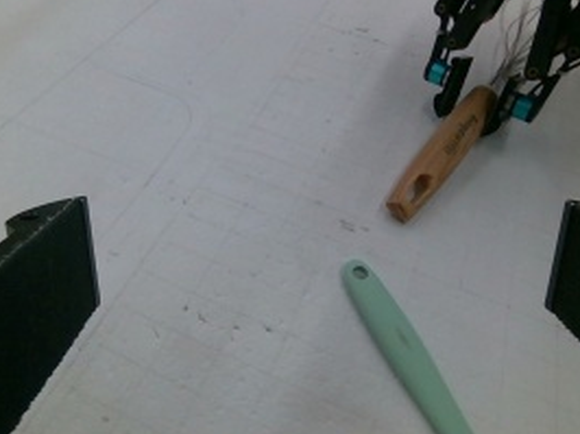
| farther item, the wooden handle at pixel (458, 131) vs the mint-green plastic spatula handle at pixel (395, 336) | The wooden handle. |
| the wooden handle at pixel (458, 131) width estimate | 0.9 inches. |
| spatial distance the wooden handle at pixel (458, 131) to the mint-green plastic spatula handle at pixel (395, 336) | 5.5 inches. |
